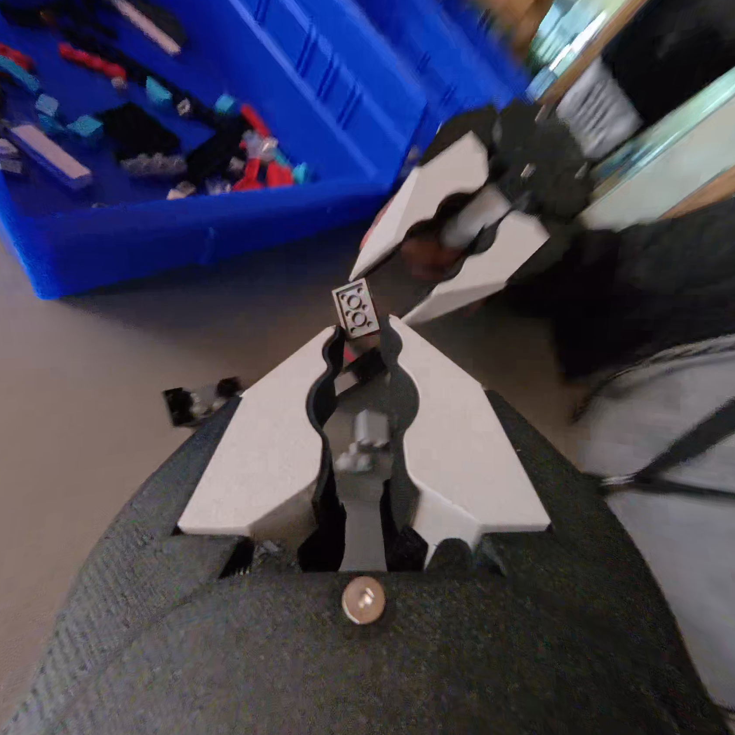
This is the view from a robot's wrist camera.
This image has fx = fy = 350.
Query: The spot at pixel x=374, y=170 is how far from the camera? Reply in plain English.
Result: The spot at pixel x=374, y=170 is at a depth of 23.8 cm.
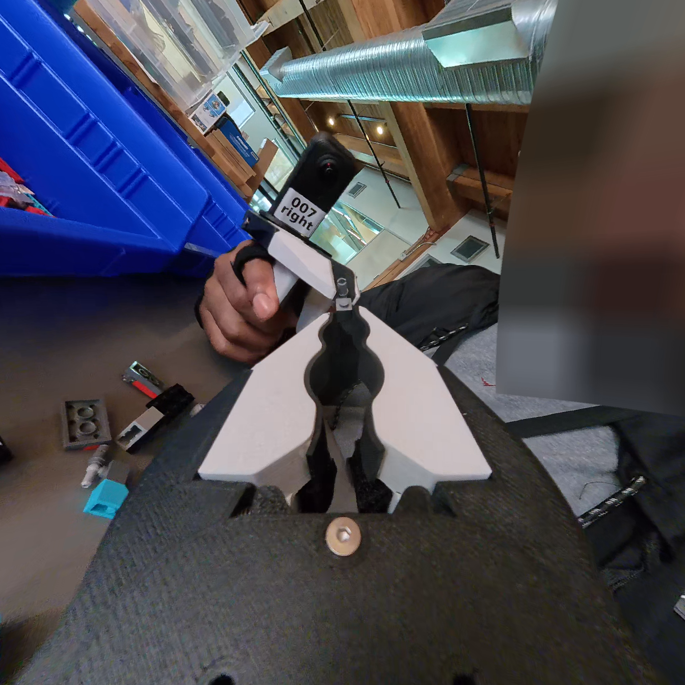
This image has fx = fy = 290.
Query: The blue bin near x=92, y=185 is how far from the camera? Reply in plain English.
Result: The blue bin near x=92, y=185 is at a depth of 21.4 cm.
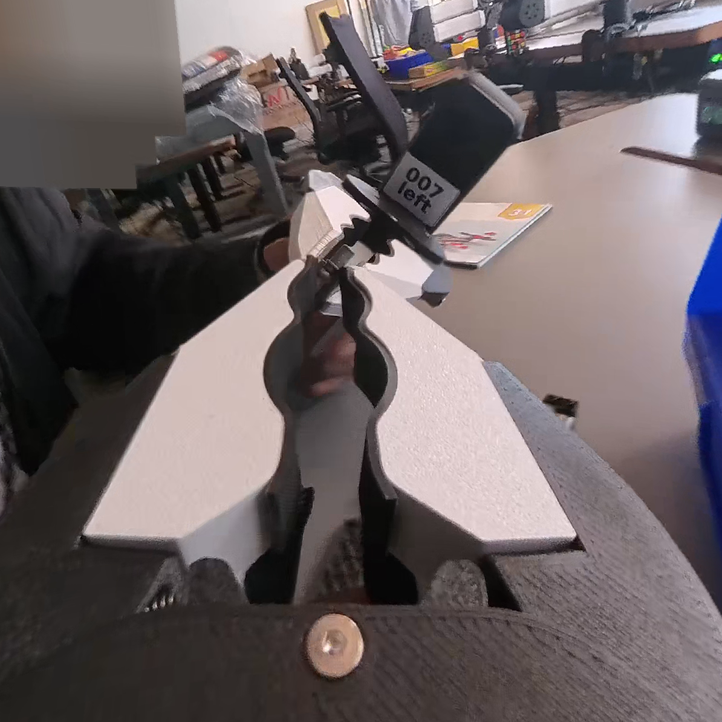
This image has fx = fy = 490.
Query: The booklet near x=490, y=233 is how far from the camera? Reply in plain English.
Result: The booklet near x=490, y=233 is at a depth of 44.7 cm.
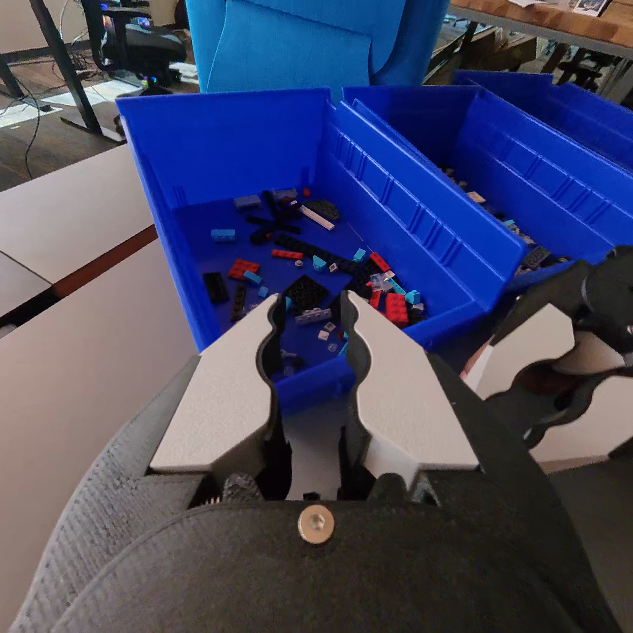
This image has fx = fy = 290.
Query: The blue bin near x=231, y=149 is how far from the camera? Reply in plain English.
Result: The blue bin near x=231, y=149 is at a depth of 32.3 cm.
